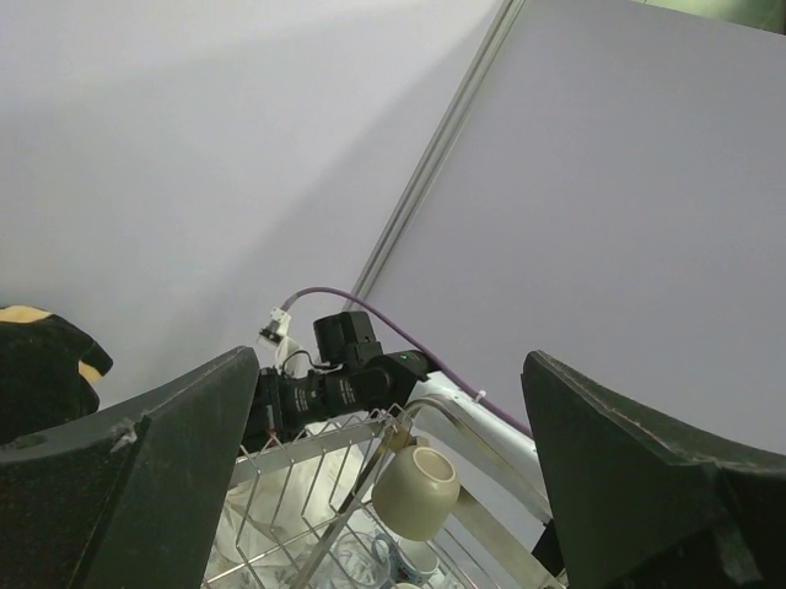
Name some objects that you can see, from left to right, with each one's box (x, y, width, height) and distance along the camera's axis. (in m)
- black plush toy: [0, 306, 113, 139]; 0.502 m
- clear drinking glass: [319, 533, 70, 56]; 0.756 m
- beige ceramic mug: [372, 447, 89, 94]; 0.374 m
- white cup: [376, 534, 64, 53]; 0.701 m

